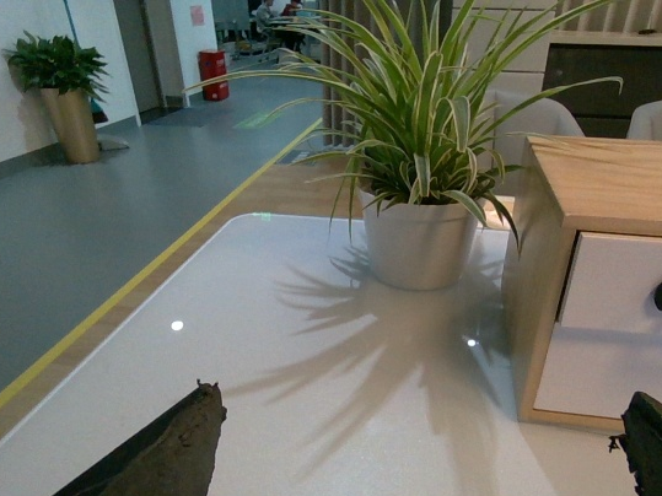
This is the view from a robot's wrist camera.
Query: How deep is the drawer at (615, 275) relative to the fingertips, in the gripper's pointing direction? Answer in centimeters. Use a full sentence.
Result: The drawer at (615, 275) lies ahead of the gripper tips, along the gripper axis, by 24.2cm.
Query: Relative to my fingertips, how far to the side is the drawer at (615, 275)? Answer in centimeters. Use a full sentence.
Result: The horizontal offset in the image from the tool tip to the drawer at (615, 275) is 16.9cm to the right.
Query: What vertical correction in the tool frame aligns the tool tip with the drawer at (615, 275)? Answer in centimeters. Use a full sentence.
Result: The gripper's vertical error to the drawer at (615, 275), expressed in its own frame, is 9.3cm down.
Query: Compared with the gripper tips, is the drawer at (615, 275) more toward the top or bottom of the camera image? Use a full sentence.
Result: The drawer at (615, 275) is nearer the top of the camera image than the gripper tips.
